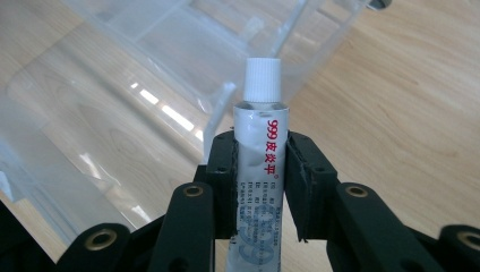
**Question:** To pick up the ribbed white plastic cap, how wide is it across? A rough figure will do. Don't use digits.
**Answer:** Fourteen millimetres.

**Question:** Give the depth of the tube relative to the camera. A rough figure will do. Don't use digits.
**Answer:** Ninety-two millimetres.

**Question:** Camera-to-ribbed white plastic cap range? A rough figure will do. Don't use digits.
**Answer:** Ninety-four millimetres.

